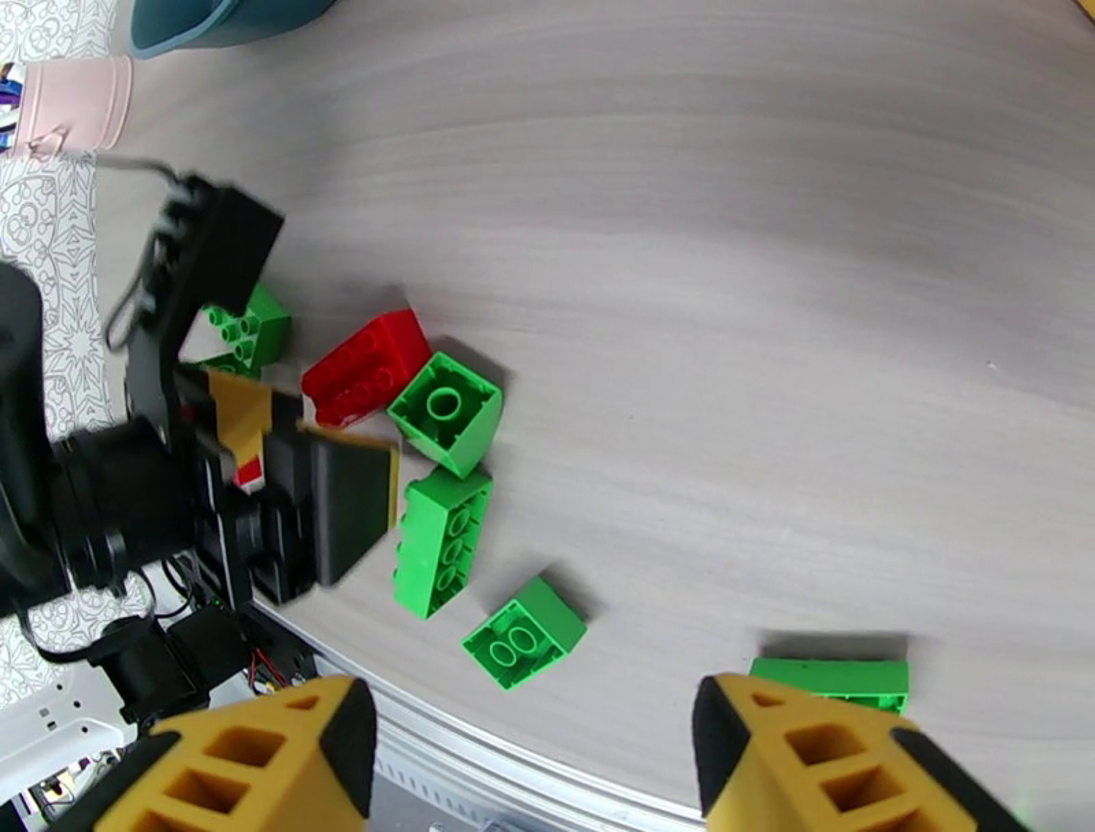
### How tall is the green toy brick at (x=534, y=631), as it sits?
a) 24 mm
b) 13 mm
a)

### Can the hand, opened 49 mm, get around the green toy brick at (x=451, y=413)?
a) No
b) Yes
b)

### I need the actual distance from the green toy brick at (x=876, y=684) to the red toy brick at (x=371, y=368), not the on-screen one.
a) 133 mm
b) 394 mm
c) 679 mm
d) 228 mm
d)

